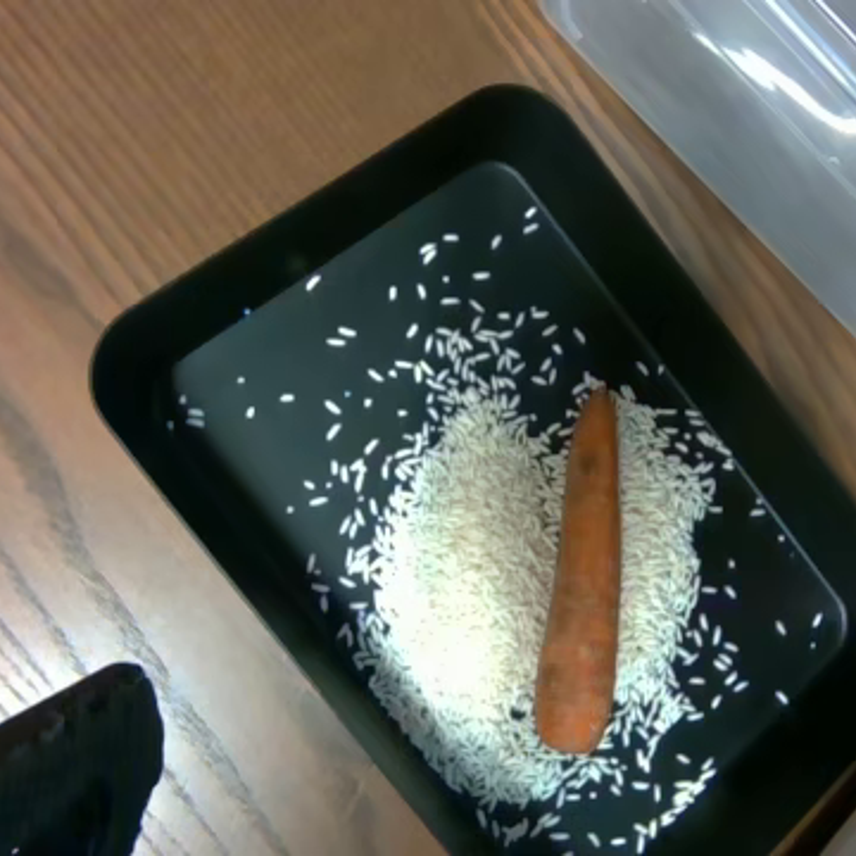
Say left or right: where is the gripper relative to the carrot in the picture?
Answer:
Left
Is the black tray at (495,170) out of reach for the gripper fingertips if they can only go 170 mm in a straight line?
Answer:
Yep
The carrot is the goal: which vertical direction on screen gets the black tray at (495,170) there?
Answer:
Down
